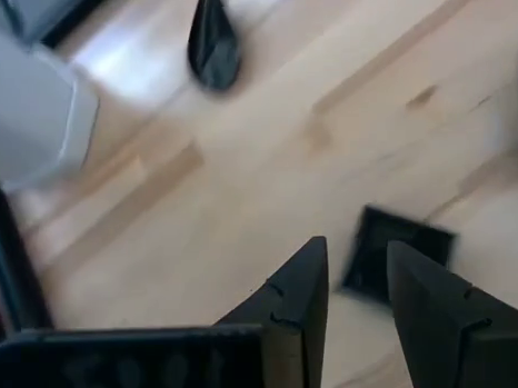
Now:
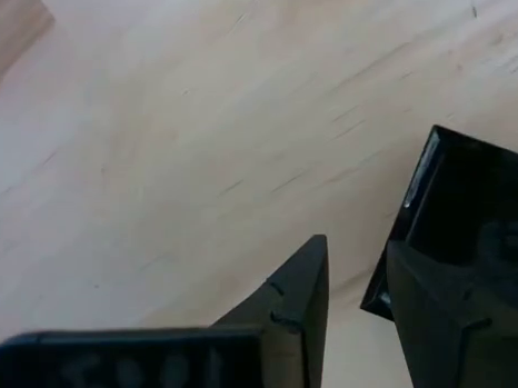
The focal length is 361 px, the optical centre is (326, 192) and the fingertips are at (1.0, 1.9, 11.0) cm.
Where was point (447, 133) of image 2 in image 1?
[369, 209]
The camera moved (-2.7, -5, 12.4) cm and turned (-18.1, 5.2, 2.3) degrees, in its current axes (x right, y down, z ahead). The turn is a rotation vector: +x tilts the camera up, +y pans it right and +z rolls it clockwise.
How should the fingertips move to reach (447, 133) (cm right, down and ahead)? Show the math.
Same point in image 1: (369, 209)
Lens distortion: small
Corrected for the turn = (369, 209) rotated by (18.1, -5.2, -2.3) degrees = (335, 92)
Shift in x = 335 − 447 = -112 px
Pixels from centre = 335 − 326 = 9 px
Depth = (focal length × move right − pixels from centre × move ahead) / shift = (361 × (-2.7) − 9 × 12.4) / (-112) = (-974.7 − 111.6) / (-112) = -1086.3 / (-112) = 9.7 cm
Right of the camera = (x − centre x) × depth / focal length = (447 − 326) × 9.7 / 361 = 3.3 cm
Down from the camera = (y − centre y) × depth / focal length = (133 − 192) × 9.7 / 361 = -1.6 cm
From the fingertips = (right, down, depth) − fingertips = (3.3, -1.6, 9.7) − (1.0, 1.9, 11.0) = (2.3, -3.5, -1.3) cm
Would the fingertips close on that exact spot? no
